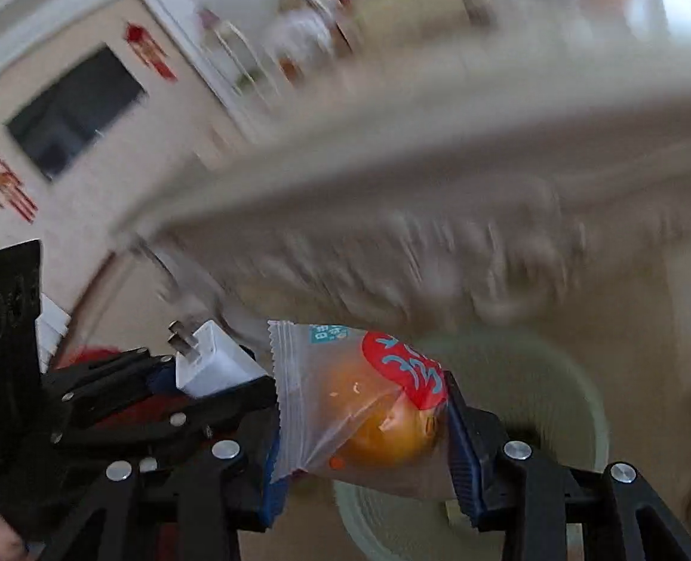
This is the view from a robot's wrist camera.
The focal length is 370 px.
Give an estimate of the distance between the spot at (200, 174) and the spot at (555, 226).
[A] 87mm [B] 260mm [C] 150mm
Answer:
B
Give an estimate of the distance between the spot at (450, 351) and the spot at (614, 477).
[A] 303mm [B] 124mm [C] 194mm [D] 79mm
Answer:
A
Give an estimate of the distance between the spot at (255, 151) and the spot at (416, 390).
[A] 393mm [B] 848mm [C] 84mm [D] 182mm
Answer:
D
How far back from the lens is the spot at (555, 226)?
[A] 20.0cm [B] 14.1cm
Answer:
A
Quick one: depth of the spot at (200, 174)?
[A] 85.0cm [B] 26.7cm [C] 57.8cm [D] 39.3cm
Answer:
B
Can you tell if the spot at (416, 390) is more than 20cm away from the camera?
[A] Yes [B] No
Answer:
B
